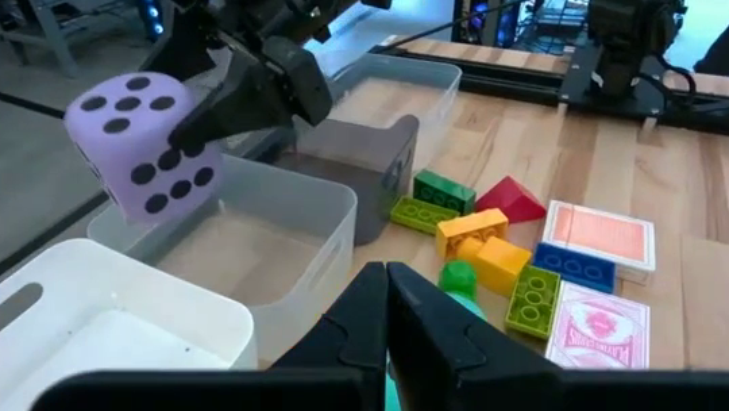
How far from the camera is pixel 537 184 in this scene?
495 millimetres

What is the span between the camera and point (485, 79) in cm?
67.3

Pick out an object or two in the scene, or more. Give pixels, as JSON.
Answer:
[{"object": "clear rectangular plastic bin", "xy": [253, 249]}]

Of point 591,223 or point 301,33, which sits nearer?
point 301,33

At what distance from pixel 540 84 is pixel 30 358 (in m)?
0.685

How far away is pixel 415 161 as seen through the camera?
1.616ft

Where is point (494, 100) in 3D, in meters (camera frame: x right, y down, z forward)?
(0.192, -0.155, 0.653)

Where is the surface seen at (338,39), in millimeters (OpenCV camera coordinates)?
(-191, -1184, 3114)

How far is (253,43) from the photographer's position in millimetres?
303

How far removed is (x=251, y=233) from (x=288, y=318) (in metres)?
0.170

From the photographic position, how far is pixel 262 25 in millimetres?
297

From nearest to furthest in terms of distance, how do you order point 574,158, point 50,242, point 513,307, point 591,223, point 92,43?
point 513,307 < point 591,223 < point 574,158 < point 50,242 < point 92,43

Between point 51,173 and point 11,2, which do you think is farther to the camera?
point 11,2

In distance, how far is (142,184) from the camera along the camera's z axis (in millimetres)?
282

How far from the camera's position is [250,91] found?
0.278 metres

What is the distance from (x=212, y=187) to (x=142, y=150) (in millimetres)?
67

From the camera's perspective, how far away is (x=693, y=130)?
564mm

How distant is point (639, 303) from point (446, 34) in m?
2.996
